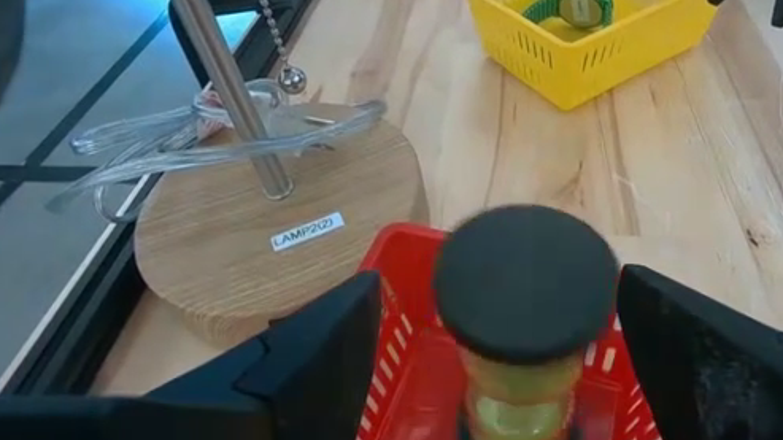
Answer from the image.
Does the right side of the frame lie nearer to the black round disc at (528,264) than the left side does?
yes
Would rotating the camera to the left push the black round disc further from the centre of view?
yes
